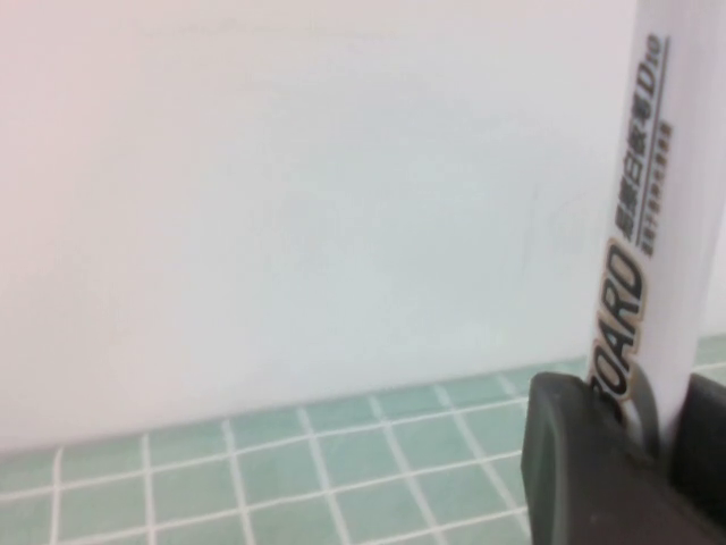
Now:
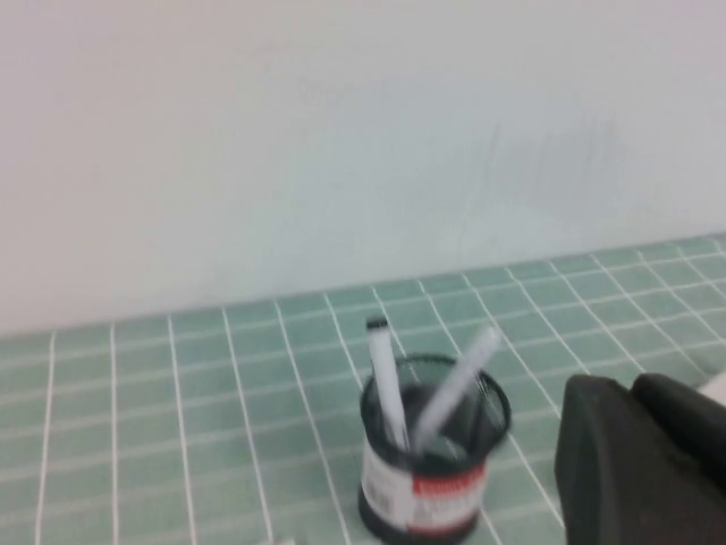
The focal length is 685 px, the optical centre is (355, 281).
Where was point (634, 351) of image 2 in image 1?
out of view
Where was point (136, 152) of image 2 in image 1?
out of view
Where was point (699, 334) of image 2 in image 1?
out of view
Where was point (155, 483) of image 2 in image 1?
out of view
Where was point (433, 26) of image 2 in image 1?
out of view
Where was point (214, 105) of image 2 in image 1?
[110, 109]
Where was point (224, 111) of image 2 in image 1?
[126, 120]
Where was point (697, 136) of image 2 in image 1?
out of view
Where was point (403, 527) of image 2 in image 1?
out of view
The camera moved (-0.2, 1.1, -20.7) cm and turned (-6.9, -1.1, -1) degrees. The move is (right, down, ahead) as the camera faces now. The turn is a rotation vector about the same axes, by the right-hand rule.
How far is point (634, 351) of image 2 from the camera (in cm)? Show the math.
Same point in image 1: out of view, so can't triangulate
Estimated depth ≈ 62.0 cm
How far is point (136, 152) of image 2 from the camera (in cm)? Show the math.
Same point in image 1: out of view, so can't triangulate
Estimated depth ≈ 53.3 cm
